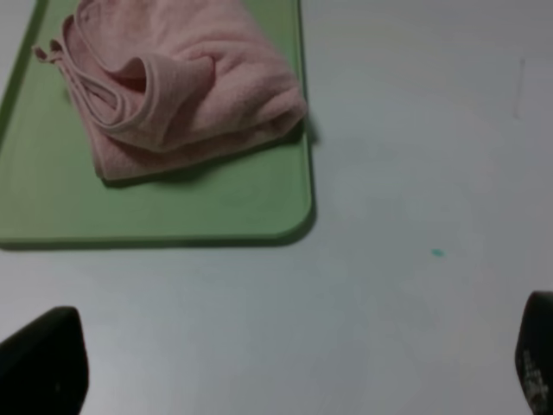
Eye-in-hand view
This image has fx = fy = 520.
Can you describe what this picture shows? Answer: A pink cloth lies crumpled on a green tray on a pale tabletop, with dark gripper fingers at the lower left and right edges.
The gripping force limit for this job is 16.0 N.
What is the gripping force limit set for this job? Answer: 16.0 N
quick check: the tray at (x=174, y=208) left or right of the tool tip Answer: left
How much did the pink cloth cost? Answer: I can't tell its price from a photo.
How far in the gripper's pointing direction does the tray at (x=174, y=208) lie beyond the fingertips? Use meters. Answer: 0.295
